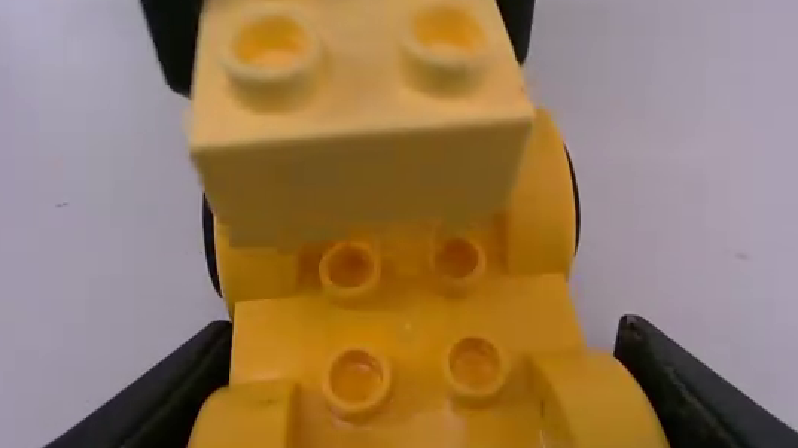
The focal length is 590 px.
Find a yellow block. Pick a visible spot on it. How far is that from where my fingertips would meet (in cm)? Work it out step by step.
Where the fingertips would meet: at (426, 353), depth ≈ 9.5 cm
Yellow block: at (362, 101), depth ≈ 5.7 cm
Forward = object depth − fingertip depth = 5.7 − 9.5 = -3.8 cm
Right of the fingertips ≈ -0.6 cm
Down from the fingertips ≈ -3.8 cm
Straight-line distance = √(forward² + right² + down²) = √((-3.8)² + (-0.6)² + (-3.8)²) = 5.4 cm
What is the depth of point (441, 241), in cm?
9.0
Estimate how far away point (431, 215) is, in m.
0.070
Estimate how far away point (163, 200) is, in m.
0.125
